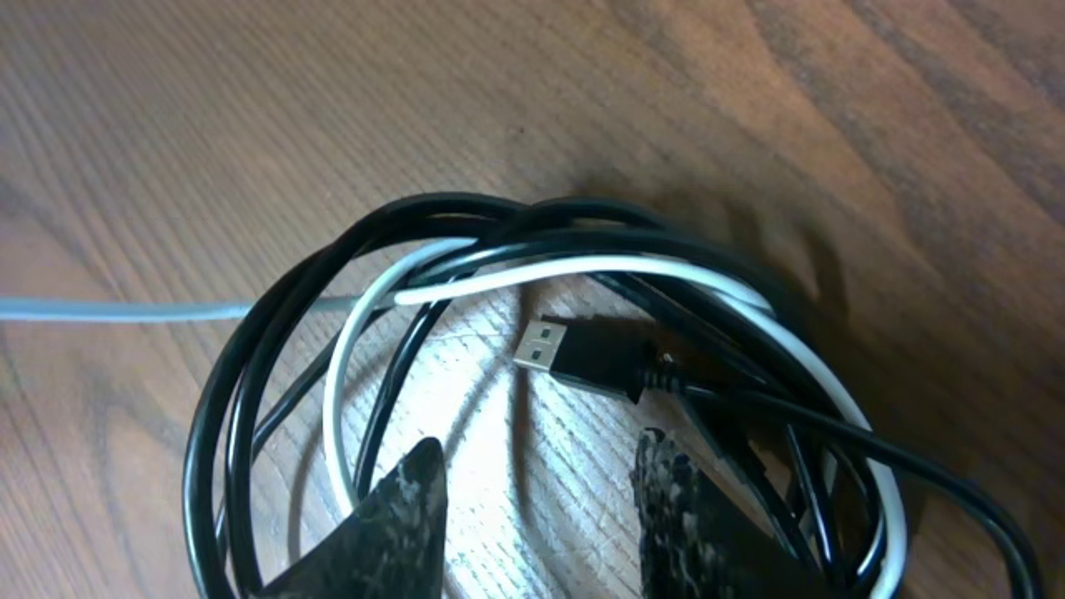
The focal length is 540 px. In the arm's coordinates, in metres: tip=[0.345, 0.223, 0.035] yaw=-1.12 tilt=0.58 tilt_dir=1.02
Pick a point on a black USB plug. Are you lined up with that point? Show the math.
Black USB plug: at (596, 356)
Where the gripper would land: (587, 442)
Error right in the picture ~ 0.006 m
Error up in the picture ~ 0.023 m
Picture right, in the arm's axes = (cos(yaw), sin(yaw)) = (cos(-1.12), sin(-1.12)) = (0.436, -0.900)
Picture up, in the arm's axes = (-sin(yaw), cos(yaw)) = (0.900, 0.436)
Move = error right * picture right + error up * picture up = 0.006 * (0.436, -0.900) + 0.023 * (0.900, 0.436) = (0.023, 0.005) m
Goal = tip + move = (0.345, 0.223) + (0.023, 0.005) = (0.368, 0.228) m
Length of the move = sqrt(0.023**2 + 0.005**2) = 0.024 m
Lined up (within 0.02 m)? 0.024 >= 0.02, so no
